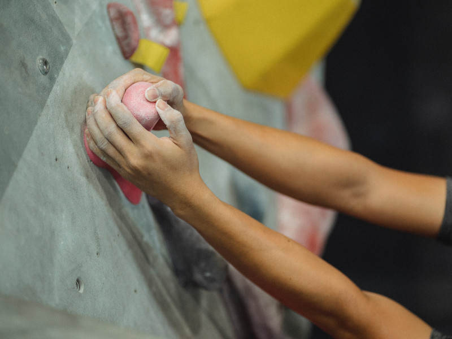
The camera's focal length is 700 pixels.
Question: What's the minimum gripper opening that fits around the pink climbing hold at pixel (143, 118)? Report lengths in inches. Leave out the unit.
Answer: 3.3

